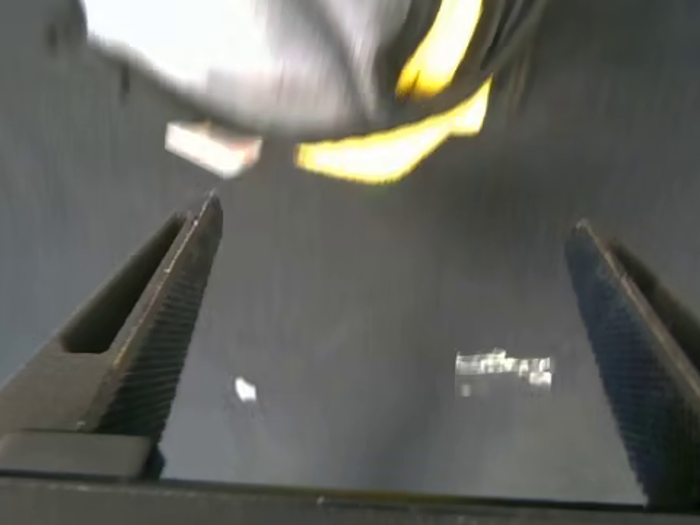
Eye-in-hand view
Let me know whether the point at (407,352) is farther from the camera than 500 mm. no
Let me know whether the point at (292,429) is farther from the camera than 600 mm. no
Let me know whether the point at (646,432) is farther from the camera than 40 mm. yes
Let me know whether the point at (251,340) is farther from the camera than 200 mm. yes
